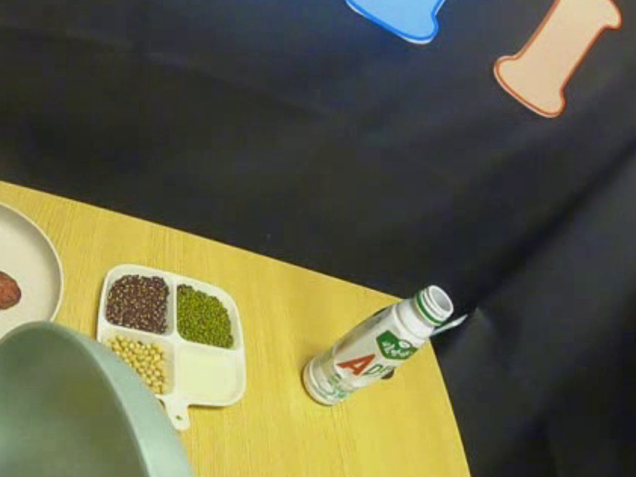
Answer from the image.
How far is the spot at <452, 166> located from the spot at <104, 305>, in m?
Looks like 0.567m.
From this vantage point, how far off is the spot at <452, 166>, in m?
Somewhere near 0.761m.
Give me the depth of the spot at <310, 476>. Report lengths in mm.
Looks like 445mm.
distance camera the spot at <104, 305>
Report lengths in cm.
The depth is 43.7cm.
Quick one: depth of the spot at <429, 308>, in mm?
The camera is 458mm from the spot at <429, 308>.
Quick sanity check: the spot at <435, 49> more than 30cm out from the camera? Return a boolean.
true
